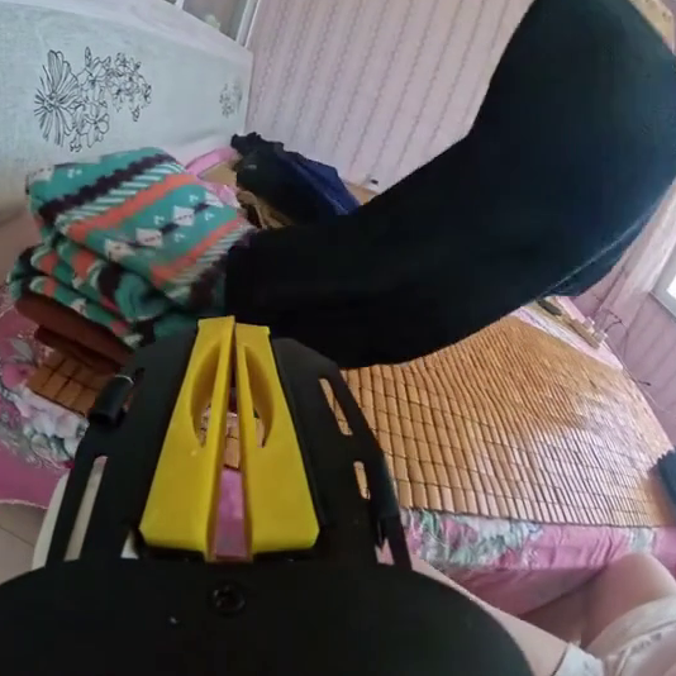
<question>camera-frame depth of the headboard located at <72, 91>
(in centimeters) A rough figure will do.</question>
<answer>44 centimeters</answer>
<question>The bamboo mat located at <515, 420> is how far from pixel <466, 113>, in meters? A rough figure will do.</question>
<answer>1.98 meters</answer>
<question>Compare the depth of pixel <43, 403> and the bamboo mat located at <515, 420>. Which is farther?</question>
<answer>the bamboo mat located at <515, 420></answer>
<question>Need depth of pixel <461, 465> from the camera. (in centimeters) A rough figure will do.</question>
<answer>59 centimeters</answer>
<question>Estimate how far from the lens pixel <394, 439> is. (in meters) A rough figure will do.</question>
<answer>0.57 meters</answer>
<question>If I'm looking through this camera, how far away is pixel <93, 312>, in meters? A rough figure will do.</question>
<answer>0.30 meters</answer>
